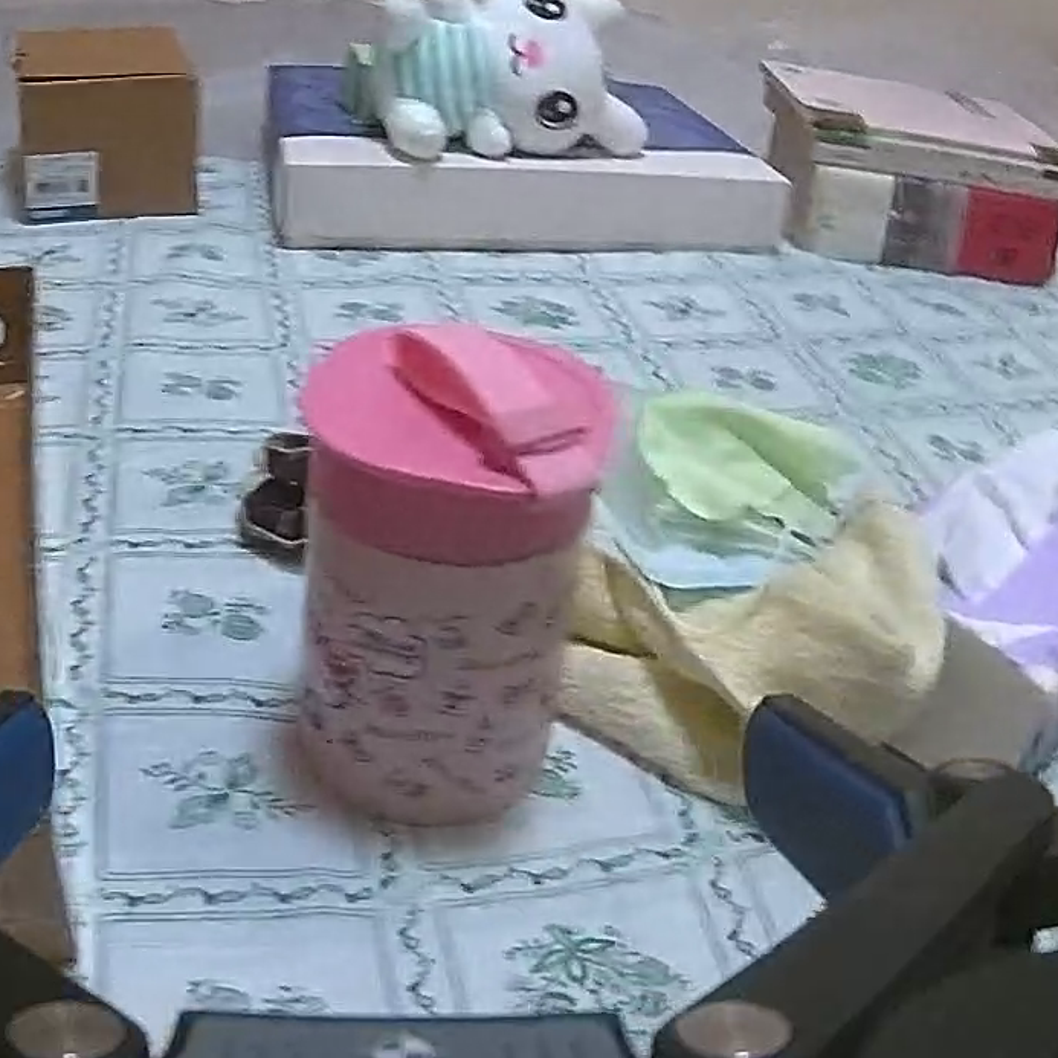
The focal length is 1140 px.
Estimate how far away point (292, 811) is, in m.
0.350
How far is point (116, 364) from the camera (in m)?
0.584
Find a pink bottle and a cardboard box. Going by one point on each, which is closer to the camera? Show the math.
Pink bottle: pixel (460, 445), depth ≈ 30.1 cm
Cardboard box: pixel (104, 99), depth ≈ 71.5 cm
Depths: 30.1 < 71.5
Closer to the camera: pink bottle
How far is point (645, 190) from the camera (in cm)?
75.2
